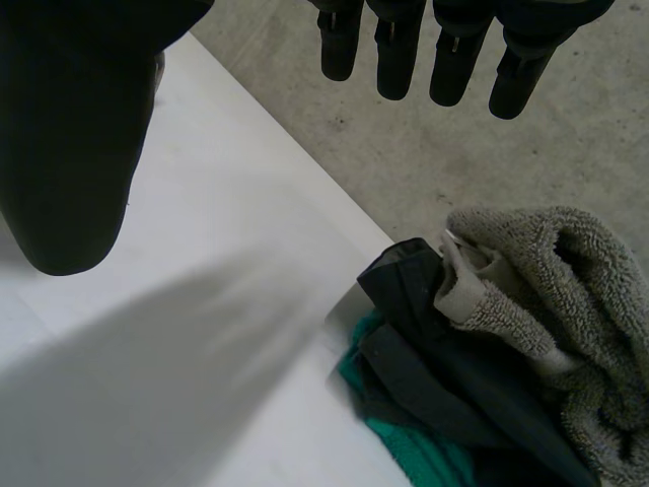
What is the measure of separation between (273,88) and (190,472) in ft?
2.029

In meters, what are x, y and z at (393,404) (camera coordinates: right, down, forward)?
(0.047, 0.106, 0.258)

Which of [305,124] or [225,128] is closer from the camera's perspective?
[225,128]

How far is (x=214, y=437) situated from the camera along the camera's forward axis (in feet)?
0.629

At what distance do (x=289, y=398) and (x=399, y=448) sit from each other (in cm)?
8.8

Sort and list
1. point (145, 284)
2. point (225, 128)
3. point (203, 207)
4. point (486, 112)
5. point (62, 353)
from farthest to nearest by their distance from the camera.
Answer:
point (486, 112)
point (225, 128)
point (203, 207)
point (145, 284)
point (62, 353)

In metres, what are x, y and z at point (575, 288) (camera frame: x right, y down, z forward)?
(0.127, 0.024, 0.198)

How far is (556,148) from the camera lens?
570mm

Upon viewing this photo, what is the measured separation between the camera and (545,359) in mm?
216

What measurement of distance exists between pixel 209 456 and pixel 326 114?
57.0 cm

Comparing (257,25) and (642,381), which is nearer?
(642,381)

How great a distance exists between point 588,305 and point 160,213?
26.4cm

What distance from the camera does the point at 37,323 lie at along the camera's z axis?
171 millimetres

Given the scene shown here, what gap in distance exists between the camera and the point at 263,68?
0.674 meters

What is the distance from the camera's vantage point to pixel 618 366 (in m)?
0.202

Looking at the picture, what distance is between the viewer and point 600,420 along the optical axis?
8.72 inches

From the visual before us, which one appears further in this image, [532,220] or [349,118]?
[349,118]

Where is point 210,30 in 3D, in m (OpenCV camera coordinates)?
(-0.191, -0.361, 0.686)

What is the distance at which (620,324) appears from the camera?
7.59 inches

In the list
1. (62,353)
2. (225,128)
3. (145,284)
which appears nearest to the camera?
(62,353)

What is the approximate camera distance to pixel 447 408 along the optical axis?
24.3 cm

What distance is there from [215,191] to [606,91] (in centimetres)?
53.9

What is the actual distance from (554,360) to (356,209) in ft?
1.476
